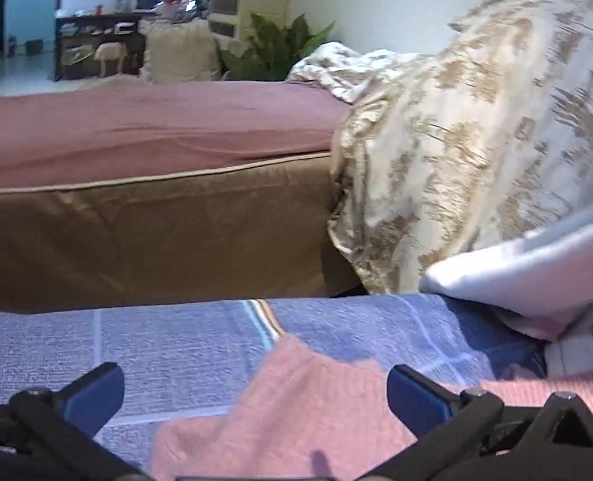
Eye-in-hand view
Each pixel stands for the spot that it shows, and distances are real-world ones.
The distance of the point at (x=376, y=236) from the point at (x=123, y=171) is about 52.2 cm.
The distance between the lens and the point at (x=384, y=168) is 82.7 cm.
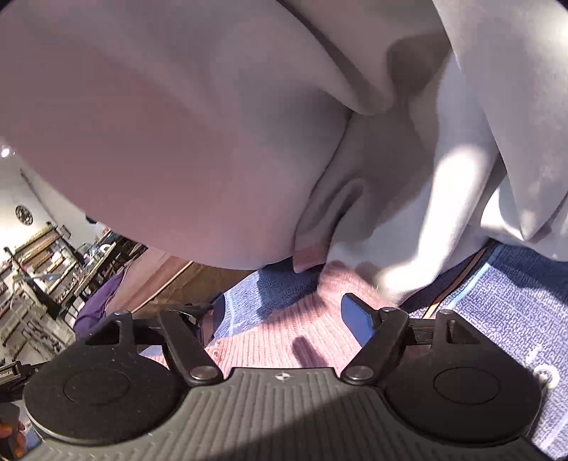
The distance of the point at (x=107, y=298) from the point at (x=486, y=271) is about 123.4 cm.
The distance between the lens and the point at (x=107, y=298) is 92.5 cm.
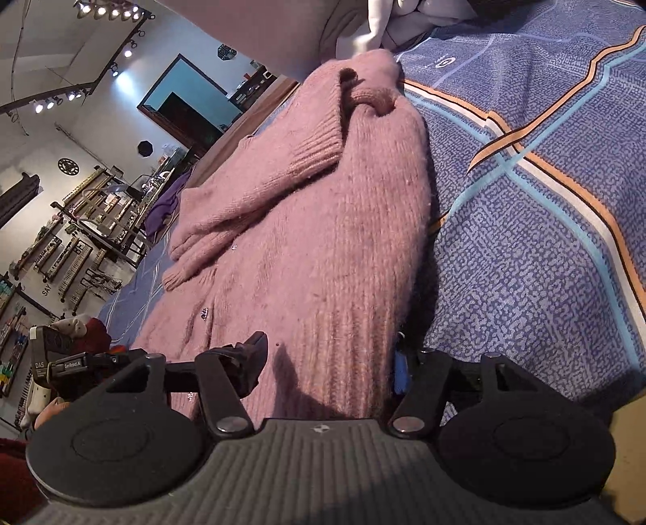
The distance of the point at (x=429, y=91) from the point at (x=329, y=235) is about 18.0 cm.
The distance between the lens and the point at (x=179, y=48) is 313.3 cm.
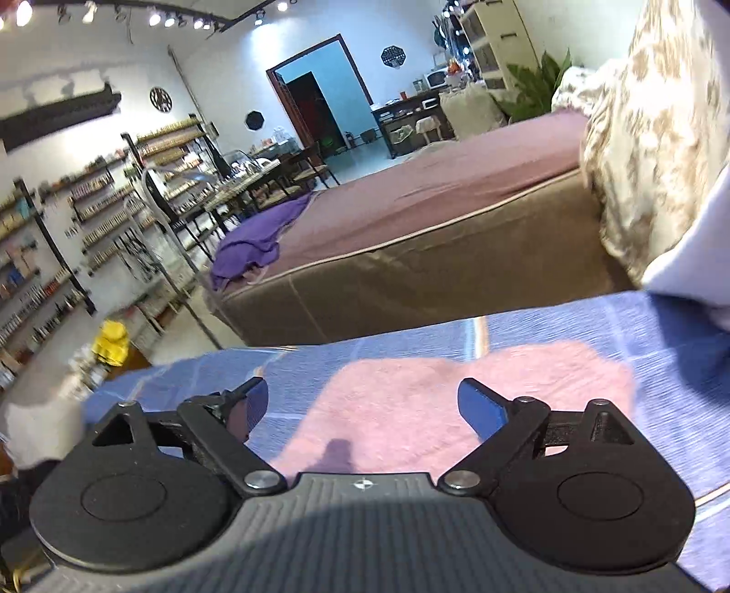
The distance of the point at (x=232, y=96) from the point at (x=431, y=65) is about 254.1 cm.
The distance between the lens and the point at (x=221, y=259) is 93.8 cm.
